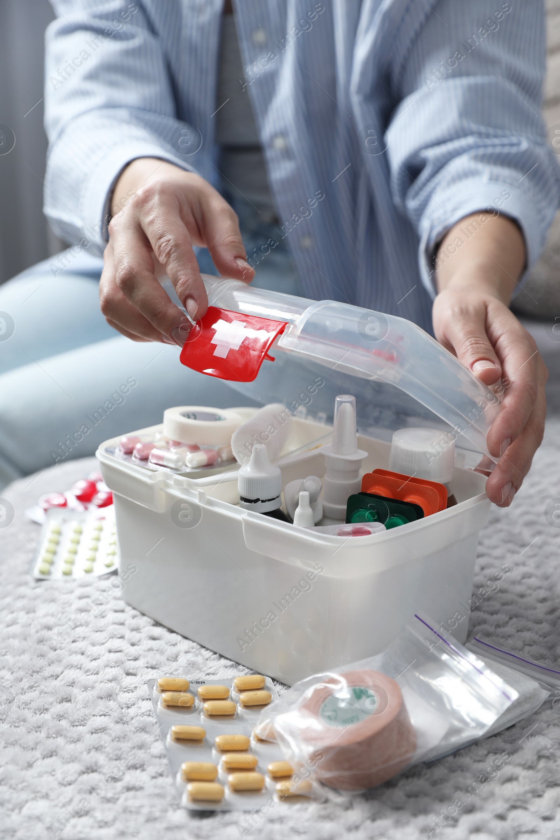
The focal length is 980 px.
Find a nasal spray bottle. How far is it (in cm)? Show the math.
Location: (341, 461)
Endpoints: (334, 523), (348, 394)
Span in the image = sqrt((348 - 334)**2 + (523 - 394)**2) = 130 px
Real span ~ 8.4 cm
Distance from the camera = focal length * real span / span in the image = 980 * 8.4 / 130 = 63.3 cm
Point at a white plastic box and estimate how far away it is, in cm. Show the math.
Location: (289, 565)
Endpoints: (124, 591), (483, 487)
Span in the image = sqrt((483 - 124)**2 + (591 - 487)**2) = 374 px
Real span ~ 22.6 cm
Distance from the camera = focal length * real span / span in the image = 980 * 22.6 / 374 = 59.2 cm
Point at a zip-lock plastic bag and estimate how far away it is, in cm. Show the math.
Location: (389, 711)
Endpoints: (255, 733), (504, 680)
Span in the image = sqrt((504 - 255)**2 + (733 - 680)**2) = 255 px
Real span ~ 13.7 cm
Distance from the camera = focal length * real span / span in the image = 980 * 13.7 / 255 = 52.7 cm
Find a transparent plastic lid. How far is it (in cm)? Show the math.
Location: (366, 358)
Endpoints: (210, 302), (495, 418)
Span in the image = sqrt((495 - 210)**2 + (418 - 302)**2) = 308 px
Real span ~ 18.9 cm
Distance from the camera = focal length * real span / span in the image = 980 * 18.9 / 308 = 60.1 cm
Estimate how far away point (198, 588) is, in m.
0.620
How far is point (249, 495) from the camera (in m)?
0.596
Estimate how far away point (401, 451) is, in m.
0.622
